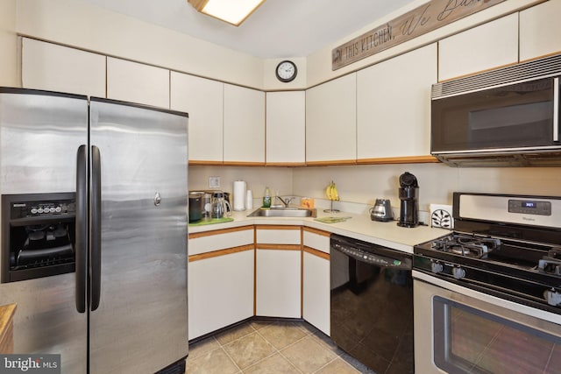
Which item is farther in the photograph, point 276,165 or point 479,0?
point 276,165

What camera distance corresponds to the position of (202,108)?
2.16 meters

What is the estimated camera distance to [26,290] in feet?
3.75

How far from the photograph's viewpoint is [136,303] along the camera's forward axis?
142 cm

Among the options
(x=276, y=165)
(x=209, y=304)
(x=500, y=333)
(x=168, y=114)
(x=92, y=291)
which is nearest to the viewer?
(x=500, y=333)

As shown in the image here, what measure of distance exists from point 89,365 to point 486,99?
2402mm

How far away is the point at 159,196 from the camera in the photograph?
148 cm

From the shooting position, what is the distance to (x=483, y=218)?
1.54 meters

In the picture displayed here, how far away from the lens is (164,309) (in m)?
1.53

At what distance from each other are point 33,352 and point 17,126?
1.01 m

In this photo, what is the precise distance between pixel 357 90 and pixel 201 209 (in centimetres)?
153

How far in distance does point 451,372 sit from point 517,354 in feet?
1.00

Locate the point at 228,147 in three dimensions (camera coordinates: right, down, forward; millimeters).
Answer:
(-467, -353, 2305)

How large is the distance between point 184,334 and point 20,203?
3.71 ft

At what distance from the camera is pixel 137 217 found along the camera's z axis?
4.57 ft

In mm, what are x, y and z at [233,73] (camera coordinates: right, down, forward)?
(-422, -1026, 2316)

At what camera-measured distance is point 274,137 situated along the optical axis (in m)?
2.52

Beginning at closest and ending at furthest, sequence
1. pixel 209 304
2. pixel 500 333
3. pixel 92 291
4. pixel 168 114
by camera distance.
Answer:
pixel 500 333 → pixel 92 291 → pixel 168 114 → pixel 209 304

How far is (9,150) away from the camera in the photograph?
1.08 meters

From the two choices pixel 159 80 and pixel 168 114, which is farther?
pixel 159 80

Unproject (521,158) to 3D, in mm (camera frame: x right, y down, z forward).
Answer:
(1258, -147, 1346)

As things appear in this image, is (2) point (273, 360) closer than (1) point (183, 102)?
Yes

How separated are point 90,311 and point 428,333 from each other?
65.7 inches
